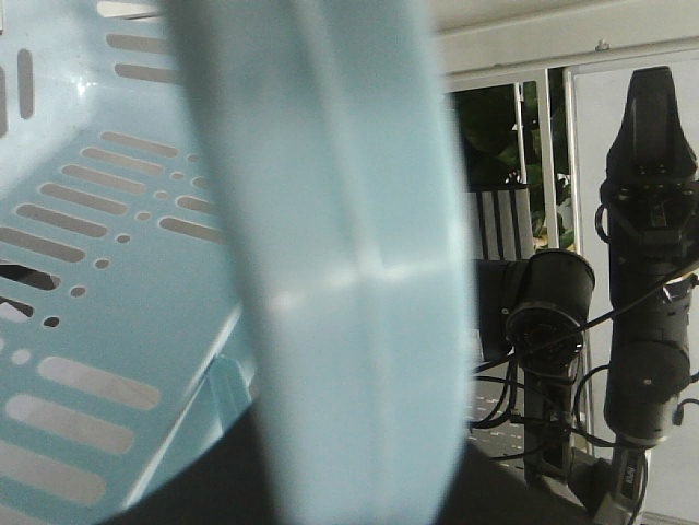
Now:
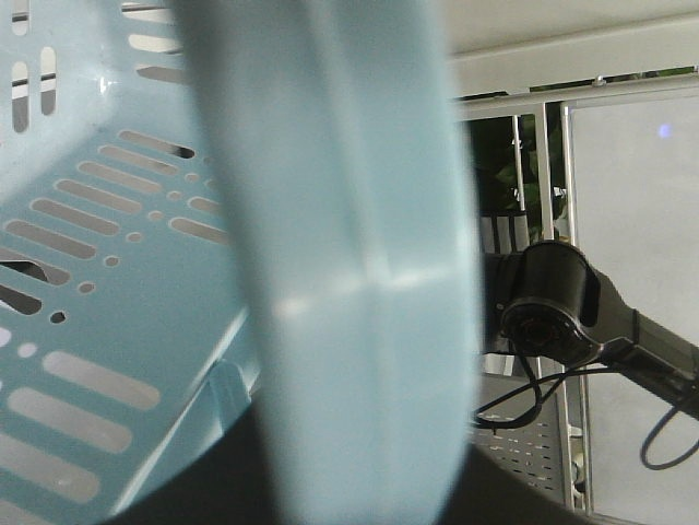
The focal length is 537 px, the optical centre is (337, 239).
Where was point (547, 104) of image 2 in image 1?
[549, 70]
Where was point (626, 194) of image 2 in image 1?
hidden
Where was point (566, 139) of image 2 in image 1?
[570, 109]
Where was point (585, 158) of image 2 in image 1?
[590, 128]
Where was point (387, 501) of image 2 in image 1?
moved
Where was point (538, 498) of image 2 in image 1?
on the gripper
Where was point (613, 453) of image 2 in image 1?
hidden
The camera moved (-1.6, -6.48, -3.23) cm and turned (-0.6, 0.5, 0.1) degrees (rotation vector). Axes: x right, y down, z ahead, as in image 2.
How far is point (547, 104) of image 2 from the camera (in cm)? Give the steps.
Match in image 1: (549, 70)
Lens distortion: small
Corrected for the turn = (549, 70) rotated by (0.6, -0.5, -0.1) degrees = (544, 64)
Shift in y = 64 - 104 = -40 px
Pixels from centre = 64 - 239 = -175 px
Depth = (focal length · move down - pixels from centre · move ahead) / shift = (537 · (-6.48) - (-175) · (-3.23)) / (-40) = (-3479.76 - 565.25) / (-40) = -4045.01 / (-40) = 101.1 cm
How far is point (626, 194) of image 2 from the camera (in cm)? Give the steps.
Match in image 1: hidden, so can't triangulate
Estimated depth ≈ 110.1 cm
